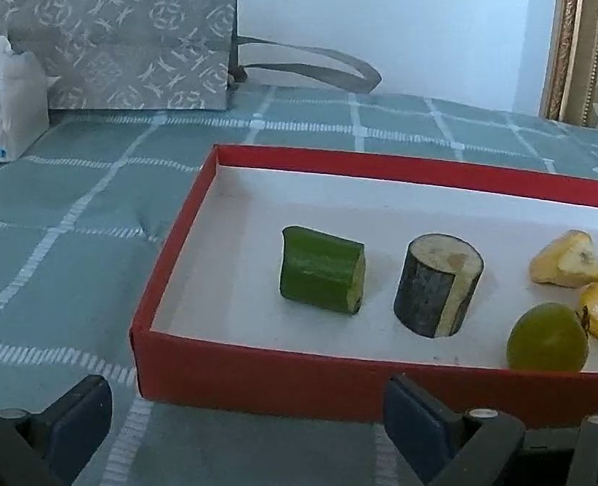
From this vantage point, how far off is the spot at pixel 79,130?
Roughly 45.7 cm from the viewpoint.
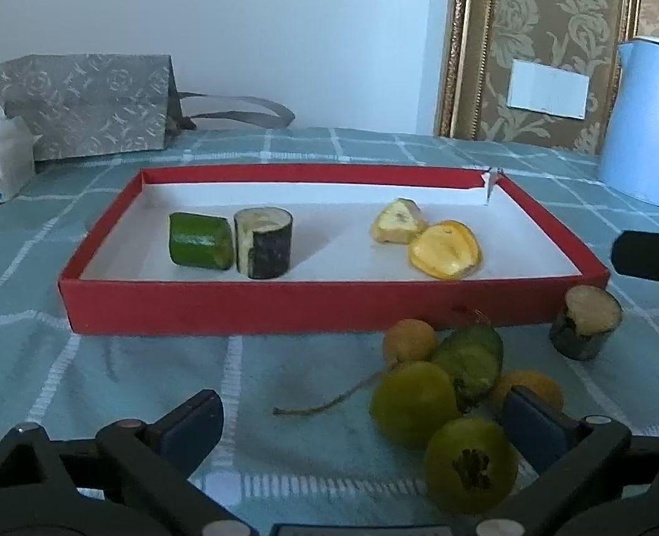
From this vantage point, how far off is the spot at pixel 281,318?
Roughly 23.6 cm from the viewpoint.
